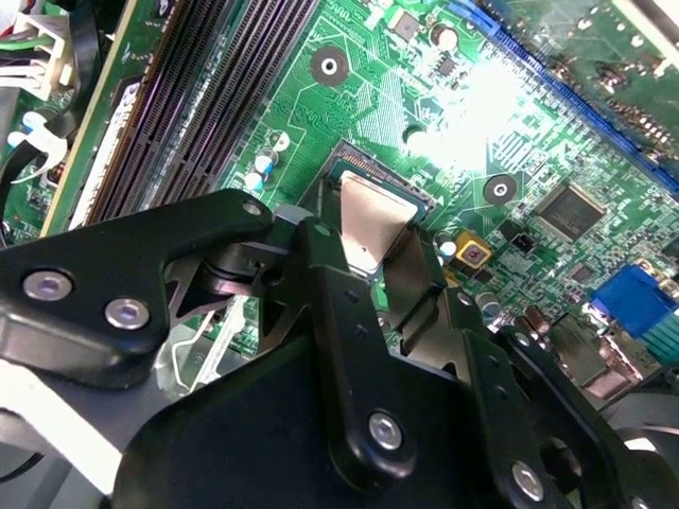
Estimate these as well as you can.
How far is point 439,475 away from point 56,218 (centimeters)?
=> 12.1 cm
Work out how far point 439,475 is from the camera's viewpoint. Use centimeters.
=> 7.0 cm
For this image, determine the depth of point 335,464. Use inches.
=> 2.5 in
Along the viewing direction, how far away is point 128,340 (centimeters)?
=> 6.3 cm
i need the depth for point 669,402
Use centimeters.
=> 12.4 cm
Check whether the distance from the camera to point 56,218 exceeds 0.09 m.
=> yes
